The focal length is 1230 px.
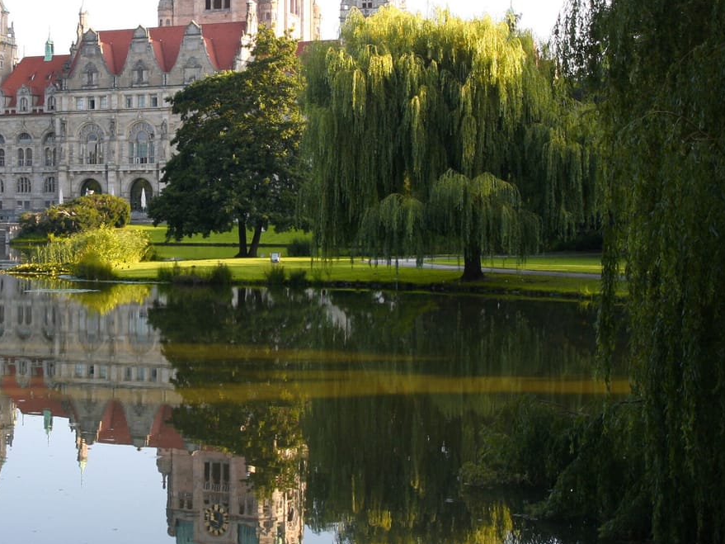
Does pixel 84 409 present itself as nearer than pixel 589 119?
No

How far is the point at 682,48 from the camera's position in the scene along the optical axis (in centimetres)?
975

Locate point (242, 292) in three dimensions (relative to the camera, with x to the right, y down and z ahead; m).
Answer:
(-3.18, 0.54, 32.21)

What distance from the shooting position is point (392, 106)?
28.6m

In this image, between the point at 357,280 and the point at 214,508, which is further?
the point at 357,280

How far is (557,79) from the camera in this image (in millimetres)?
13003

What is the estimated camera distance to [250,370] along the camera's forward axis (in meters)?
18.0

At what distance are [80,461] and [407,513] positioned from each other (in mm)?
3642

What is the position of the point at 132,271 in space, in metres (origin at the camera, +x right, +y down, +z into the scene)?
(-6.94, -0.02, 36.55)

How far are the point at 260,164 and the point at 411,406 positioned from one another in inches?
1162

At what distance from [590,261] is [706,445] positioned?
3272 cm

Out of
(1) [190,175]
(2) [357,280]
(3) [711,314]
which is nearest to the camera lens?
(3) [711,314]

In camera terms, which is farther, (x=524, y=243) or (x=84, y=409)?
(x=524, y=243)

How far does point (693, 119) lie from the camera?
29.4 feet

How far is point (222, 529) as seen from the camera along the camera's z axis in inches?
396

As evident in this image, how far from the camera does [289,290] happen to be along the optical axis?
1282 inches

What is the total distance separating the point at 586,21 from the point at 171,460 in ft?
19.4

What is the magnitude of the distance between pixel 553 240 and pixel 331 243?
5.39 metres

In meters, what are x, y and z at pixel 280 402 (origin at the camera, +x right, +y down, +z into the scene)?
(-1.03, 1.62, 15.35)

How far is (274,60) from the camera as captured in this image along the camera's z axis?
46.4 meters

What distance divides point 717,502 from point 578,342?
12.3 metres

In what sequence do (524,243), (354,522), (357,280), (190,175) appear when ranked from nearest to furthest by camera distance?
(354,522) < (524,243) < (357,280) < (190,175)

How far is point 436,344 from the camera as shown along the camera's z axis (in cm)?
2083
